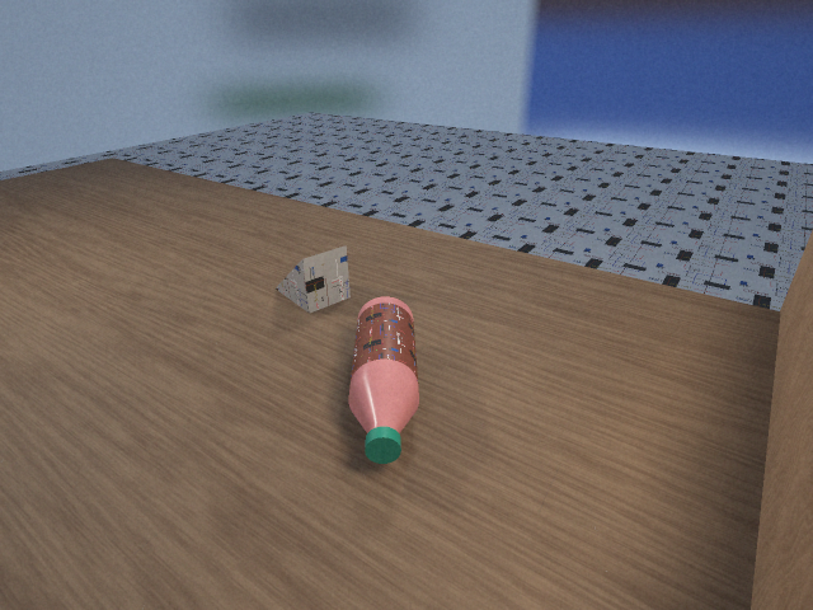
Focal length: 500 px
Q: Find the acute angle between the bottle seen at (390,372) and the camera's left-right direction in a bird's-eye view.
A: 88 degrees
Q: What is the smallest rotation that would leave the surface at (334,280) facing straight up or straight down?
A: 90 degrees
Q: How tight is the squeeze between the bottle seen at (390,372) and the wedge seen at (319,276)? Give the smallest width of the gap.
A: 4.3 inches
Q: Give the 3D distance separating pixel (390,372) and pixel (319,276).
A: 10.2 inches
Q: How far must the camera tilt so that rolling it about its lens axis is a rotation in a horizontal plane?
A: 61 degrees
